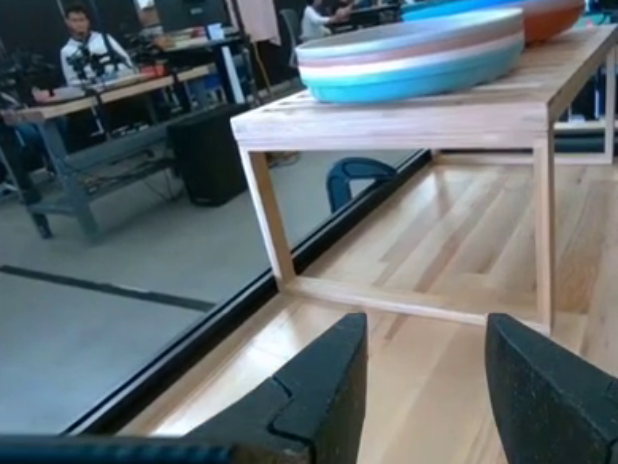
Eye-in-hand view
How much farther the point at column 61, row 3 is than the point at column 545, row 37 from the camera: 11.3 feet.
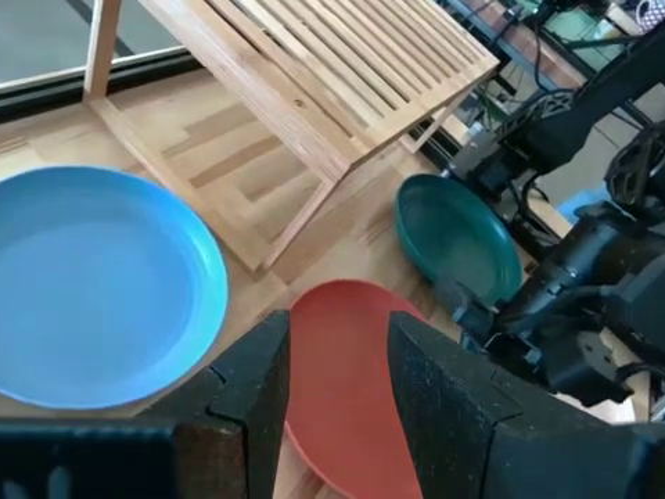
How much farther the point at column 144, row 234 is than the point at column 251, row 60 from the camera: 0.2 feet.
